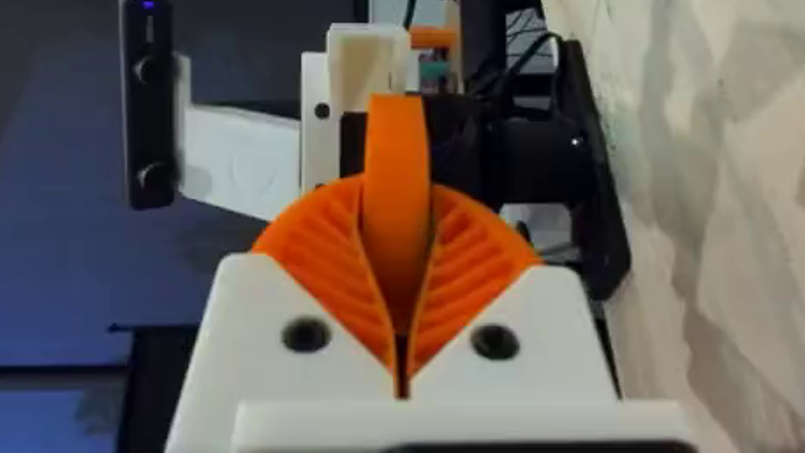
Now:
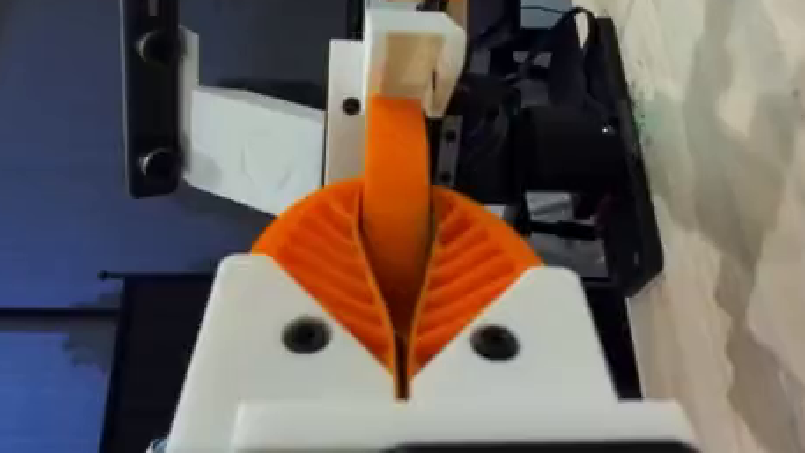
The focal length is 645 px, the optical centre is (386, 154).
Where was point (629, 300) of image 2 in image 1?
[606, 304]
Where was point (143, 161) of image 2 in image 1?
[141, 174]
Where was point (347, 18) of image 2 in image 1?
hidden
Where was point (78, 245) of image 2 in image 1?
[89, 300]
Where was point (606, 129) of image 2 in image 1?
[576, 141]
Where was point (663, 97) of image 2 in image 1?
[622, 107]
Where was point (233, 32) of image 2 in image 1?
[240, 86]
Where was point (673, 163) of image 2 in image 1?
[634, 166]
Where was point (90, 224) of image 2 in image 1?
[101, 278]
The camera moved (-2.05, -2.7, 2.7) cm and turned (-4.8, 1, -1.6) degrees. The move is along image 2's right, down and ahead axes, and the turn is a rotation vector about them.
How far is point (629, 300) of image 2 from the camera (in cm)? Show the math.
Same point in image 1: (606, 304)
Lens distortion: small
Without the rotation = (606, 304) rotated by (4.8, -1, 1.6) degrees = (587, 253)
Shift in y = 253 - 300 = -47 px
Pixels from centre = 253 - 154 = 99 px
Depth = (focal length * move down - pixels from centre * move ahead) / shift = (645 * (-2.7) - 99 * 2.7) / (-47) = (-1741.5 - 267.3) / (-47) = -2008.8 / (-47) = 42.7 cm
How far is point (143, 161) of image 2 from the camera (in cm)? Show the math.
Same point in image 1: (141, 174)
Lens distortion: small
Without the rotation = (141, 174) rotated by (4.8, -1, 1.6) degrees = (128, 113)
Shift in y = 113 - 161 = -48 px
Pixels from centre = 113 - 154 = -41 px
Depth = (focal length * move down - pixels from centre * move ahead) / shift = (645 * (-2.7) - (-41) * 2.7) / (-48) = (-1741.5 - (-110.7)) / (-48) = -1630.8 / (-48) = 34.0 cm
